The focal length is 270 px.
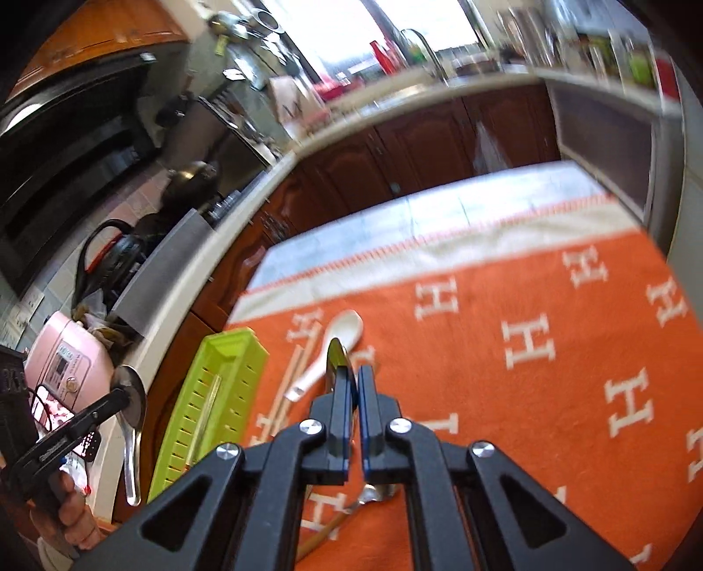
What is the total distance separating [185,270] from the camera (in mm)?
537

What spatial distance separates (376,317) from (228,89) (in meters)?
1.336

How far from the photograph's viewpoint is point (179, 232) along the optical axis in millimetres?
532

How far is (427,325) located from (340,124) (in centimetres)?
110.9

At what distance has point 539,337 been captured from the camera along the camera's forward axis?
0.191m

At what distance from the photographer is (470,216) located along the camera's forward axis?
0.341 m

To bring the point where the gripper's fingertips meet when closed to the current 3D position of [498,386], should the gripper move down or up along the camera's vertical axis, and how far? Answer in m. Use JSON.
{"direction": "down", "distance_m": 0.031}

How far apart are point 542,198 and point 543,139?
84.3cm

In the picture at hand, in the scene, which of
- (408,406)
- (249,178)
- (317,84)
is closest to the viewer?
(408,406)

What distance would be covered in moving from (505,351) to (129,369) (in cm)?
33.1

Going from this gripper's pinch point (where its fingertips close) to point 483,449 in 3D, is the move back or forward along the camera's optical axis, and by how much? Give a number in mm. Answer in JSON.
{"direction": "back", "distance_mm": 67}

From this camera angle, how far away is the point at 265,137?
108.8cm

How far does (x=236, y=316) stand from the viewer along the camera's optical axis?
0.464m

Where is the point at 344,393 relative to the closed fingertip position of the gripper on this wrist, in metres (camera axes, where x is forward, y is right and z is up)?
(-0.031, -0.004, 0.002)

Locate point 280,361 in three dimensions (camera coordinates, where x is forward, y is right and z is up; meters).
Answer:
(0.330, -0.093, -0.076)

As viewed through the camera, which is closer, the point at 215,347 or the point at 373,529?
the point at 373,529

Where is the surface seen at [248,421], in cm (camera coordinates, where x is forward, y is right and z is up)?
(28.6, -12.7, -14.5)

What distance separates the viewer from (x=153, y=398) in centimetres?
37.1

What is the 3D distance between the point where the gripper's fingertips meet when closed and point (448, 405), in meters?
0.114

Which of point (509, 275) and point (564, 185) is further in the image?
point (564, 185)

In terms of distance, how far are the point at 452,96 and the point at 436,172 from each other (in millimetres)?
339

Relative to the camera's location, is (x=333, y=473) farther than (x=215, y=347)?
No

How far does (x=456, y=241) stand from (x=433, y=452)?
0.988ft

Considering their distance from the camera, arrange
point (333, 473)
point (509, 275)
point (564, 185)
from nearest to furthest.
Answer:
point (333, 473) < point (509, 275) < point (564, 185)

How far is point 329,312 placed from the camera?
1.128 ft

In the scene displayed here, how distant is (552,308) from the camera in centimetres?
19.8

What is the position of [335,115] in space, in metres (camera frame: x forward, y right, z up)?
(1.176, -0.090, 0.995)
